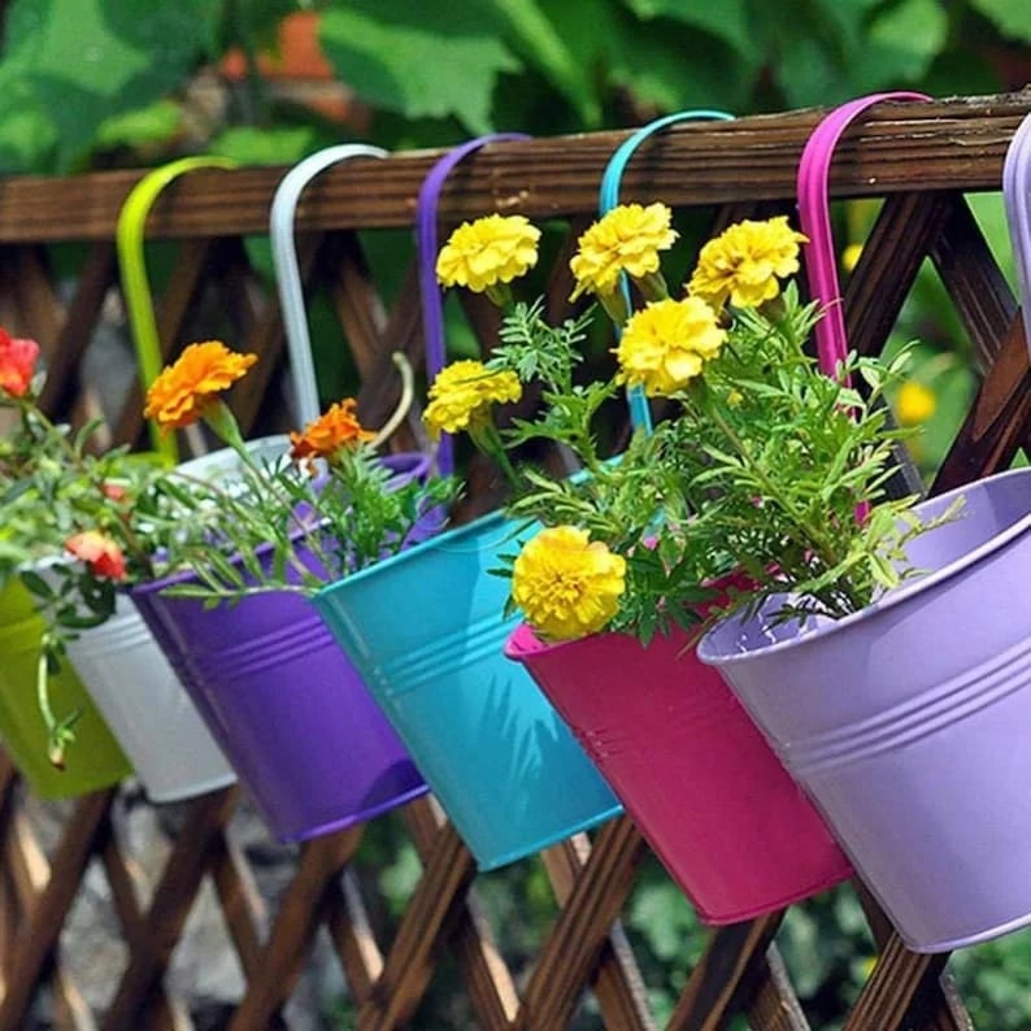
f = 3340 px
**What's the depth to the green hanging hook at column 138, row 273?
Options: 161 cm | 74 cm | 349 cm**
161 cm

**What's the depth to the magenta metal bucket planter at column 690, row 771?
Options: 70 cm | 23 cm | 40 cm | 123 cm**
123 cm

**What's the depth to the turquoise metal bucket planter at column 468, row 694?
Options: 90 cm | 61 cm | 41 cm | 132 cm**
132 cm

**What's the depth to the point at column 970, row 127?
Options: 123 cm | 67 cm**
123 cm

